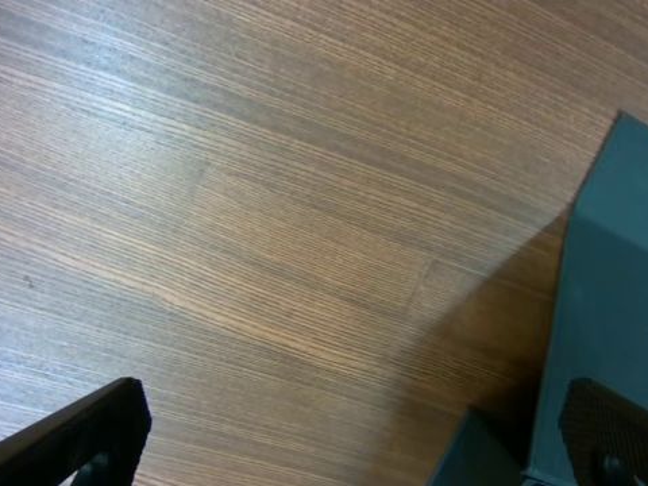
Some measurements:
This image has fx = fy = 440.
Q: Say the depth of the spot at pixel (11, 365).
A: 0.301 meters
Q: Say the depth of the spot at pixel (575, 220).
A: 0.304 meters
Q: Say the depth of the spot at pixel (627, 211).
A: 0.306 meters
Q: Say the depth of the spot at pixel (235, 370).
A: 0.310 meters
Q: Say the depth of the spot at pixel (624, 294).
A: 0.292 meters
